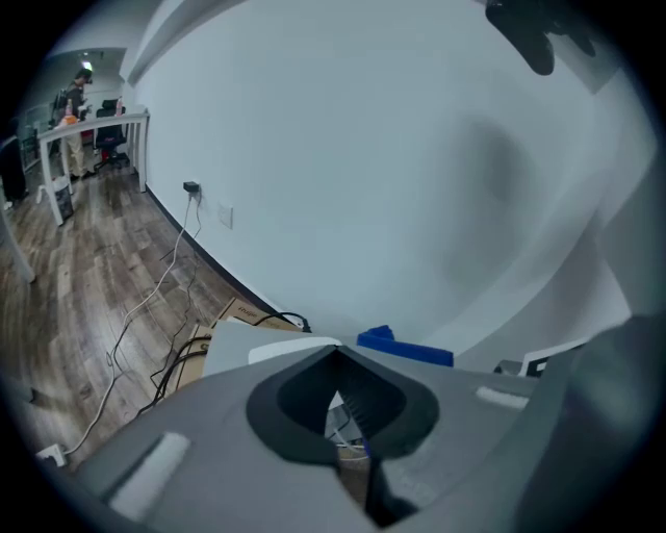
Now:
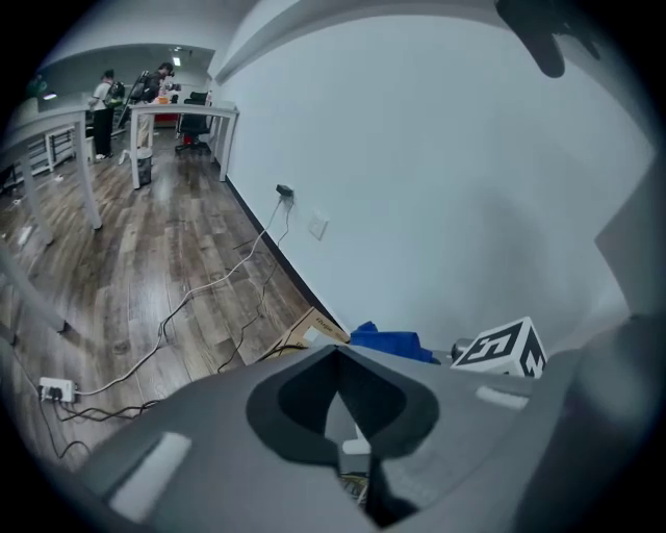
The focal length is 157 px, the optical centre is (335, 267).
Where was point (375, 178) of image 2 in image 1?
[262, 152]
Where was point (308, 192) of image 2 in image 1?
[214, 183]
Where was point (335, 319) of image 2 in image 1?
[269, 304]
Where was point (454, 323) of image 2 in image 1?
[371, 281]
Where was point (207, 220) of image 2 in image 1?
[131, 237]
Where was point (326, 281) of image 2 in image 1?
[249, 269]
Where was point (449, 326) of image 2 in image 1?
[367, 285]
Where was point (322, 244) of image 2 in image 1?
[234, 232]
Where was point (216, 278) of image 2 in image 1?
[148, 294]
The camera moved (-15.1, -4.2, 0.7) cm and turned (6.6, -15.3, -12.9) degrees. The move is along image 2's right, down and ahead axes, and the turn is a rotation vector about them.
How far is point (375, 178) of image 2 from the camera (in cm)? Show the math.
Same point in image 1: (262, 152)
Lens distortion: too large to triangulate
Depth by eye ≈ 44.0 cm
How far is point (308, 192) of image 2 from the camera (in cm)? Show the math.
Same point in image 1: (214, 183)
Lens distortion: too large to triangulate
Depth by eye ≈ 63.3 cm
